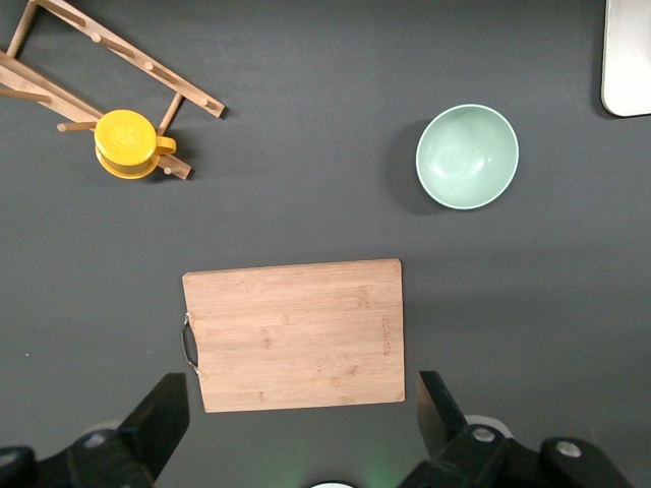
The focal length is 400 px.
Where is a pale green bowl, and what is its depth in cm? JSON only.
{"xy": [467, 157], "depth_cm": 55.3}
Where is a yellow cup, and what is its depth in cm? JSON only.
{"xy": [126, 143], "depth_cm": 46.0}
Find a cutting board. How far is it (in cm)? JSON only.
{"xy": [295, 333], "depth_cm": 61.5}
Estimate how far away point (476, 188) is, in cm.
55.1
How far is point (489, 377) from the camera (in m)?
0.644
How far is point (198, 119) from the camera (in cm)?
55.7
